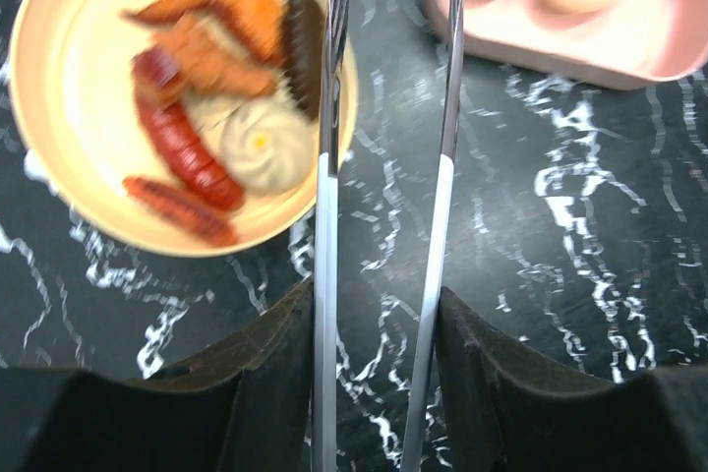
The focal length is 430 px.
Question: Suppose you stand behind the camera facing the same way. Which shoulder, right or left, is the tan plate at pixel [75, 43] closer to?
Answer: left

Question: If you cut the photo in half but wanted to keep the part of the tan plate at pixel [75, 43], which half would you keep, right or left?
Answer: left

